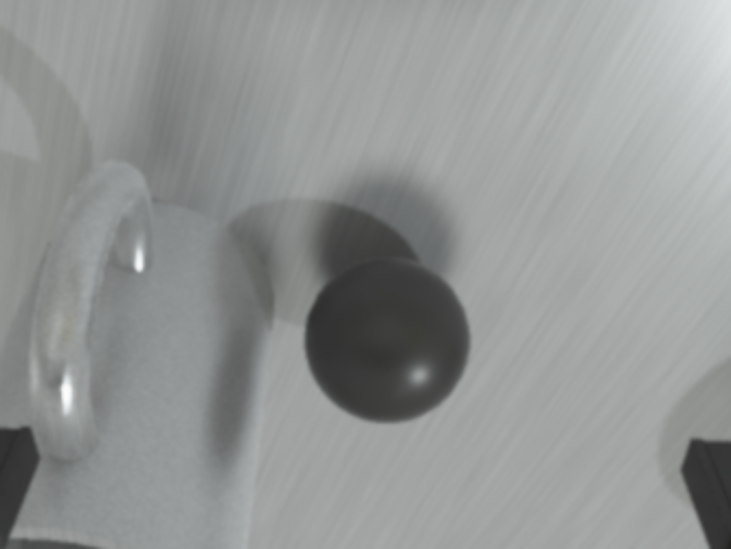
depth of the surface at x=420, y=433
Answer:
28.0 cm
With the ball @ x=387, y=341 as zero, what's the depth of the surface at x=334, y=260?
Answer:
3.3 cm
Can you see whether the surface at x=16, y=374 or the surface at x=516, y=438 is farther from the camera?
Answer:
The surface at x=516, y=438
